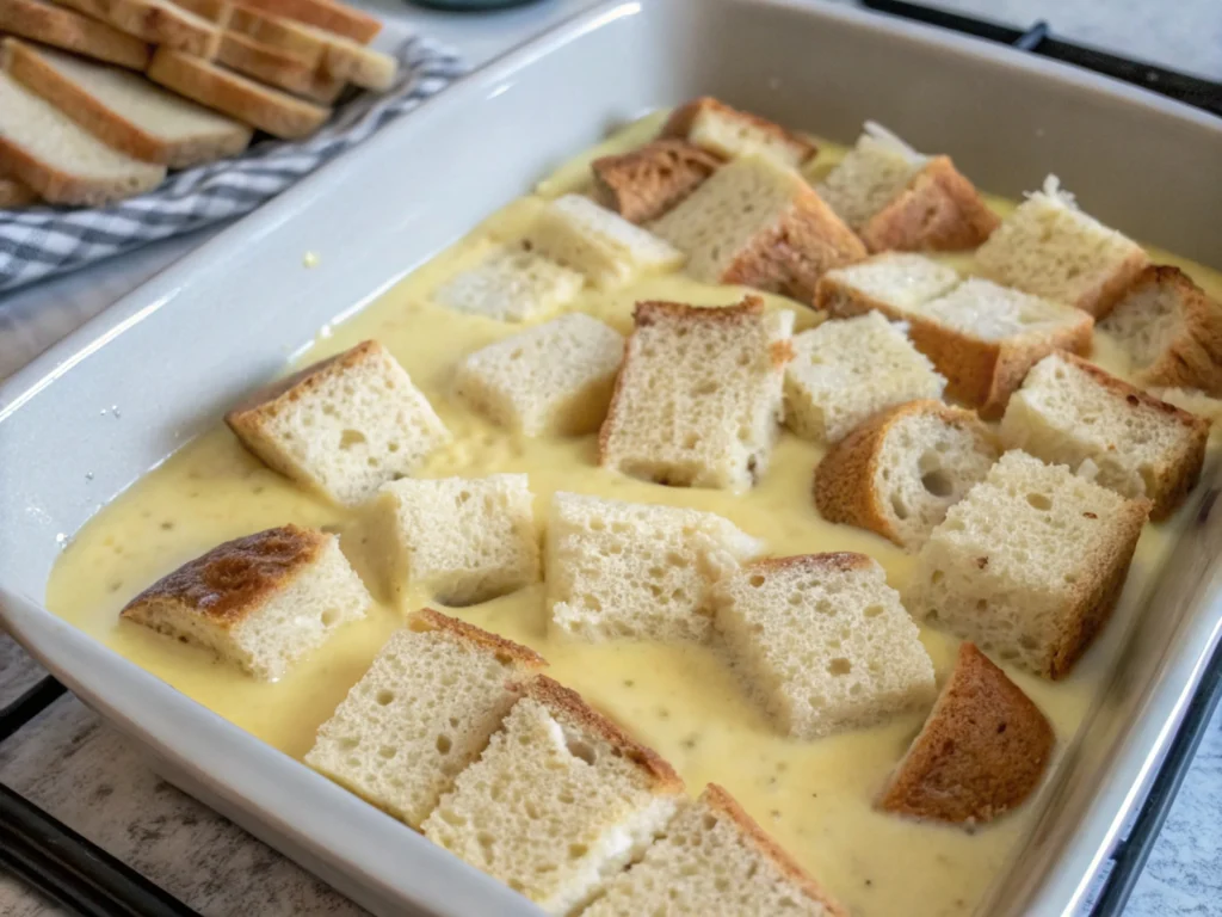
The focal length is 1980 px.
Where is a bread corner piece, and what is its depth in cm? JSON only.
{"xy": [258, 598], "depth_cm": 33.9}
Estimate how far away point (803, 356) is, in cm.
40.1
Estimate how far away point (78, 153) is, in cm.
46.6
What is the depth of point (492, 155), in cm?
46.2
